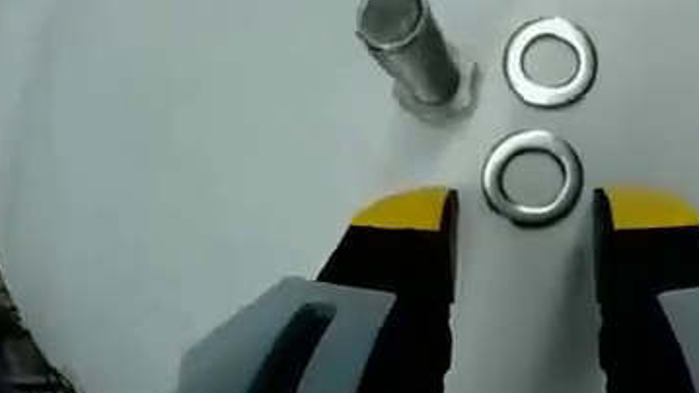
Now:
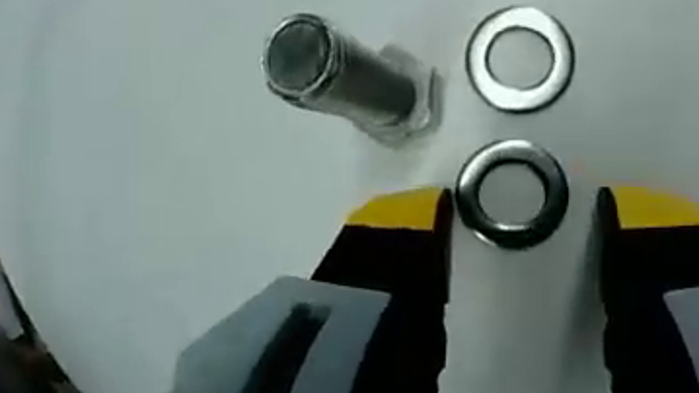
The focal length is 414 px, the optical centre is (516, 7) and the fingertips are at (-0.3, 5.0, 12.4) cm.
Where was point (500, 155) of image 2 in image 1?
[525, 143]
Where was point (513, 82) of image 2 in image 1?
[542, 81]
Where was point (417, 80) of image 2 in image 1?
[462, 69]
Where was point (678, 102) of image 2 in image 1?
[683, 111]
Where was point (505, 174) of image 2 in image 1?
[528, 161]
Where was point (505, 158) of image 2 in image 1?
[529, 146]
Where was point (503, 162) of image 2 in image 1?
[527, 150]
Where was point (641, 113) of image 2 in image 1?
[651, 118]
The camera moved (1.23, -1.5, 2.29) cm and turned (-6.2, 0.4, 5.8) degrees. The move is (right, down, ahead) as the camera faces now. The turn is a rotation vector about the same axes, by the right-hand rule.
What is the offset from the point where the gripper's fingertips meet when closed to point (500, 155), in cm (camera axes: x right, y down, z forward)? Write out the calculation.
In image 1: (525, 143)
Lens distortion: small
Corrected for the turn = (525, 143) rotated by (6.2, -0.4, -5.8) degrees = (533, 94)
Disparity in y = 94 − 155 = -61 px
Pixels from centre = 94 − 7 = 87 px
Depth = (focal length × move down − pixels from centre × move ahead) / disparity = (414 × (-1.5) − 87 × 2.29) / (-61) = (-621 − 199.23) / (-61) = -820.23 / (-61) = 13.4 cm
Right of the camera ≈ -0.6 cm
Down from the camera ≈ 5.0 cm
Offset = (right, down, depth) − fingertips = (-0.6, 5.0, 13.4) − (-0.3, 5.0, 12.4) = (-0.3, 0.0, 1.0) cm
Between the fingers? maybe
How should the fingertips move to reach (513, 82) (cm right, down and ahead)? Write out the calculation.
In image 1: (542, 81)
Lens distortion: small
Corrected for the turn = (542, 81) rotated by (6.2, -0.4, -5.8) degrees = (544, 33)
Disparity in y = 33 − 82 = -49 px
Pixels from centre = 33 − 7 = 26 px
Depth = (focal length × move down − pixels from centre × move ahead) / disparity = (414 × (-1.5) − 26 × 2.29) / (-49) = (-621 − 59.54) / (-49) = -680.54 / (-49) = 13.9 cm
Right of the camera = (x − centre x) × depth / focal length = (513 − 516) × 13.9 / 414 = -0.1 cm
Down from the camera = (y − centre y) × depth / focal length = (82 − 7) × 13.9 / 414 = 2.5 cm
Offset = (right, down, depth) − fingertips = (-0.1, 2.5, 13.9) − (-0.3, 5.0, 12.4) = (0.2, -2.5, 1.5) cm
Between the fingers? no
